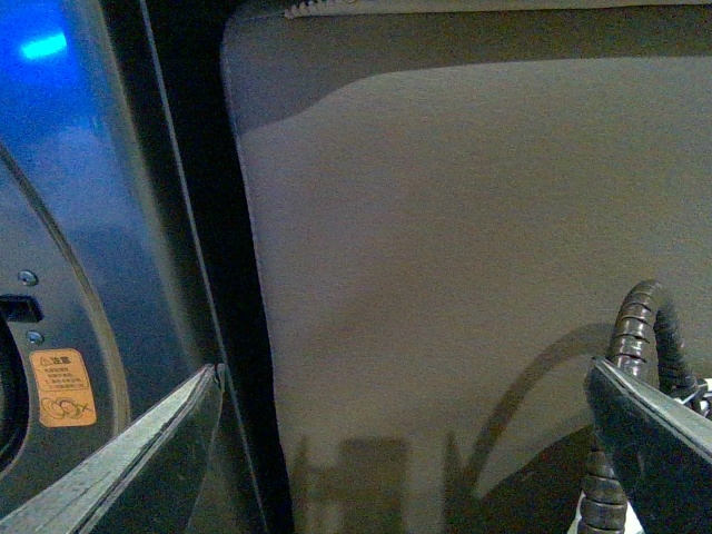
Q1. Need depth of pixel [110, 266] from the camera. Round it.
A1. about 22 cm

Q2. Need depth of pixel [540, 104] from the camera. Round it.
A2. about 19 cm

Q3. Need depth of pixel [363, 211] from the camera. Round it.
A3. about 22 cm

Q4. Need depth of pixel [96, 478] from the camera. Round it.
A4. about 7 cm

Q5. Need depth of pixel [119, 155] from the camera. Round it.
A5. about 19 cm

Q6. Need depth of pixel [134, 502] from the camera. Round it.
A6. about 7 cm

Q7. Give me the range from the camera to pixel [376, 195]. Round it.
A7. about 21 cm

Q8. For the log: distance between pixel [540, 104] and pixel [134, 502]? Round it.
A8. about 19 cm

